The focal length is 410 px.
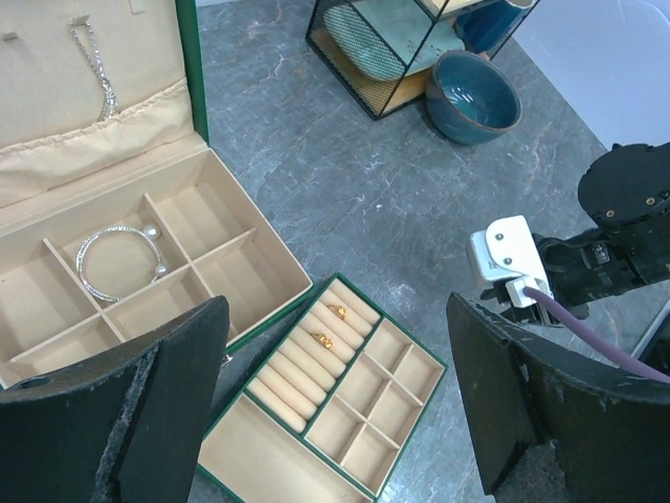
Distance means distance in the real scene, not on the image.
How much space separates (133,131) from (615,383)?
1.183 feet

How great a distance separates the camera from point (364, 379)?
16.08 inches

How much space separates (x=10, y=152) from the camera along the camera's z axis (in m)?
0.28

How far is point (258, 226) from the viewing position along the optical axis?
39.3cm

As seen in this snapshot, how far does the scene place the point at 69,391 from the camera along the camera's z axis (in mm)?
66

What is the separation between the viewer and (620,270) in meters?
0.31

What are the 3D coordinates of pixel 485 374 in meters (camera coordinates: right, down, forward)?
(0.039, 0.033, 0.110)

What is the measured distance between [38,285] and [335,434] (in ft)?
0.95

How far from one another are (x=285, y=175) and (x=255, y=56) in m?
0.18

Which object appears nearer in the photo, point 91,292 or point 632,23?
point 91,292

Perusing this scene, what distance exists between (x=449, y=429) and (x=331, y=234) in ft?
0.80

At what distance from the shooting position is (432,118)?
22.88 inches

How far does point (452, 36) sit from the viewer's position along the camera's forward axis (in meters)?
0.63

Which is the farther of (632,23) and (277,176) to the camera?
(632,23)

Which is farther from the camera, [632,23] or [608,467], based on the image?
[632,23]

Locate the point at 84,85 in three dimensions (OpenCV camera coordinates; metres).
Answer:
(-0.184, -0.120, 0.290)

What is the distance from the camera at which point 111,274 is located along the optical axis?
36.4cm

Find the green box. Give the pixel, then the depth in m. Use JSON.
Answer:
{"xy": [192, 64], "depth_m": 0.333}
